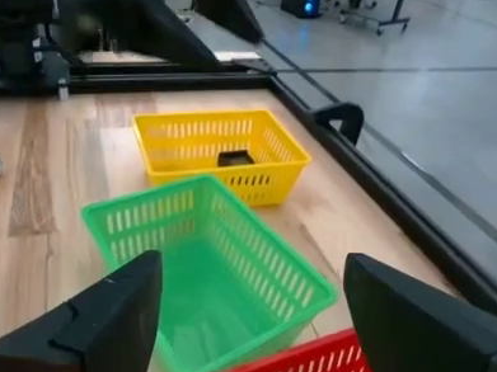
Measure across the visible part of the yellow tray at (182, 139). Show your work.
True size ≈ 17.3 cm
Edge pixels: (142, 158), (309, 158)
Size in pixels = 309 − 142 = 167 px
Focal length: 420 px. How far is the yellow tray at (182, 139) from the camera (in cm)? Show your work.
Distance = focal length × true size / size in pixels = 420 × 17.3 / 167 = 43.5 cm
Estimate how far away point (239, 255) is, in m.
0.325
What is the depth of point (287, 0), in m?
4.505
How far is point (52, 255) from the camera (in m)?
0.334
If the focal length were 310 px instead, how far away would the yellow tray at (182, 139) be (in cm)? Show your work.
Distance = focal length × true size / size in pixels = 310 × 17.3 / 167 = 32.1 cm
